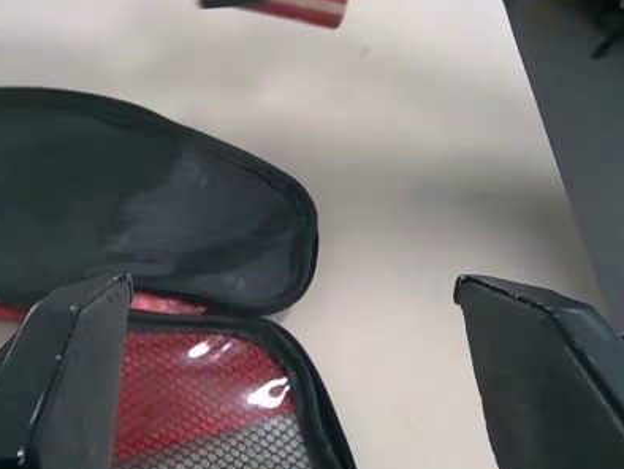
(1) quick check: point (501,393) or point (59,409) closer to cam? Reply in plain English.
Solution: Going with point (59,409).
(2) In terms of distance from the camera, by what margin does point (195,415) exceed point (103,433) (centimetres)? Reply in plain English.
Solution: 16.9 cm more distance.
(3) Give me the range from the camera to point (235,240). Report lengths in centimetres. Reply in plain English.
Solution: About 32.5 cm.
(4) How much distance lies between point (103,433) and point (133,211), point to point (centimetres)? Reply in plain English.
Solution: I'd say 26.5 cm.
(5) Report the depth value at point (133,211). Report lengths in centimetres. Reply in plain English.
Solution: Around 33.2 cm.
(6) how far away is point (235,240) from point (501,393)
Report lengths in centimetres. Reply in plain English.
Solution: It's about 24.3 cm.
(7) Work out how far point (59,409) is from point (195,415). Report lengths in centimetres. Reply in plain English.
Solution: About 19.5 cm apart.
